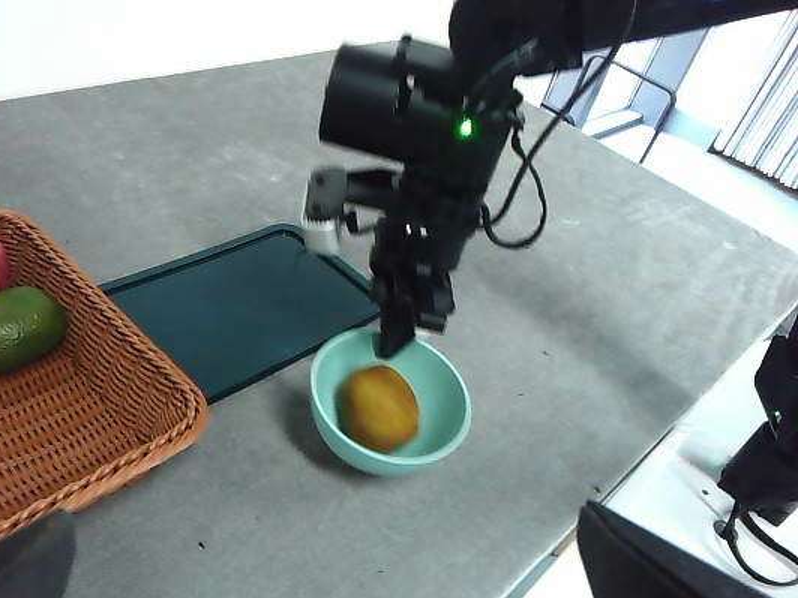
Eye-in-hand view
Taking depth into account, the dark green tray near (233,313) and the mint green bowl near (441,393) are twenty-one centimetres apart.
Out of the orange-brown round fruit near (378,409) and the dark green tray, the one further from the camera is the dark green tray.
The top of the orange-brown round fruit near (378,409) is six centimetres above the table.
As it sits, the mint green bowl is six centimetres tall.
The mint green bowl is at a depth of fifty-three centimetres.
